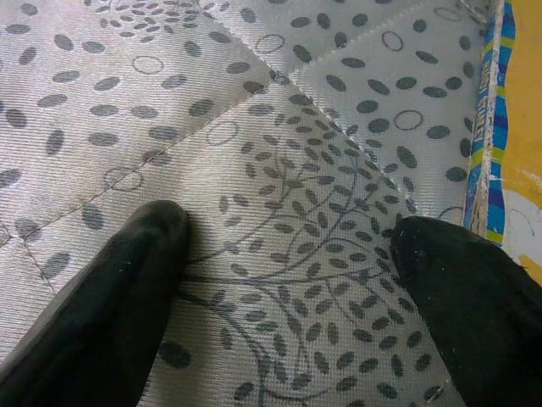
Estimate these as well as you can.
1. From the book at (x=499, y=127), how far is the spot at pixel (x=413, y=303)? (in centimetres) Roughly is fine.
6
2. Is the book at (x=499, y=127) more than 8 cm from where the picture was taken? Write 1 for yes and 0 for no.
1
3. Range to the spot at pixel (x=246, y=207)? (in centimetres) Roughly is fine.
10
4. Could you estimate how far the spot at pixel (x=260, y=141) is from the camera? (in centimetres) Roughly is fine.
11
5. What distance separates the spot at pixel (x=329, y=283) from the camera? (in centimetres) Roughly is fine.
9
